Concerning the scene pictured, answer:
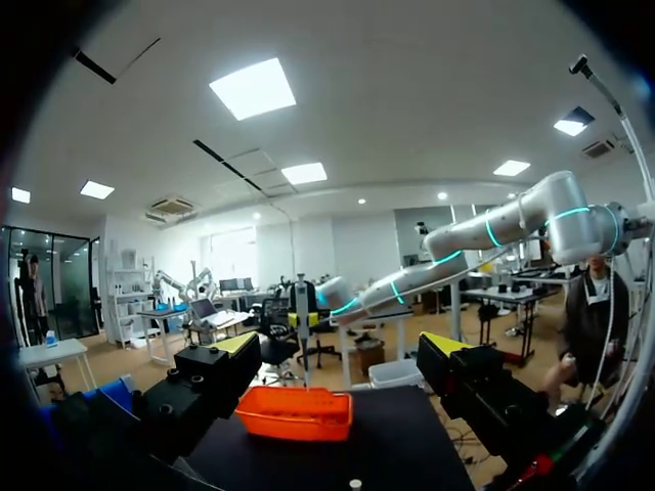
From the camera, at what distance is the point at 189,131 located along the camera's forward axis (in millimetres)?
1525

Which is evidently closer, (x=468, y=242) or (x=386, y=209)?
(x=468, y=242)

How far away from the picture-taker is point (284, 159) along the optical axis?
2596mm

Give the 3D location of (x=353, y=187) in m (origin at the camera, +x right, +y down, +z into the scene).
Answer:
(0.288, -1.219, 3.766)

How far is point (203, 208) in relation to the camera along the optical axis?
375.3 centimetres

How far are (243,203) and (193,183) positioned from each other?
4.325 feet

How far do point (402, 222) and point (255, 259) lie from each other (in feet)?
12.86

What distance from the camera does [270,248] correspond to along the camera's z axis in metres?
5.34

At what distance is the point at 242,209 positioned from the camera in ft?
13.08

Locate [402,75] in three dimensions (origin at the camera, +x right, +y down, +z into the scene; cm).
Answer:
(53.7, -149.1, 127.0)

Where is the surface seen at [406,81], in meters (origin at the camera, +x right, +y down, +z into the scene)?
(0.590, -1.488, 1.339)

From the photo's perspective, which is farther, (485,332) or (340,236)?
(340,236)

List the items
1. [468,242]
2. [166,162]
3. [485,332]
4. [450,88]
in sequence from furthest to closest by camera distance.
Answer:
1. [485,332]
2. [166,162]
3. [450,88]
4. [468,242]

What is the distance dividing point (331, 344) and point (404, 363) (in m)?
1.57

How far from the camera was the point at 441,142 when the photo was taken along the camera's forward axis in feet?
7.78

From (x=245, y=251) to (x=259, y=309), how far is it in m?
3.57

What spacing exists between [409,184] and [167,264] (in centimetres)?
566.0

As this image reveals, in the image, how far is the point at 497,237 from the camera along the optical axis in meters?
0.41

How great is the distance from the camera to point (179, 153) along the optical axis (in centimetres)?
181.0

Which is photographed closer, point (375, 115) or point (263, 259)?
point (375, 115)

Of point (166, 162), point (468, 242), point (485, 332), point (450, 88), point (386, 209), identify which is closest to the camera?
point (468, 242)

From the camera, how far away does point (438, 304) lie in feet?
14.29

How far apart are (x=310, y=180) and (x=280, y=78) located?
214.2 cm
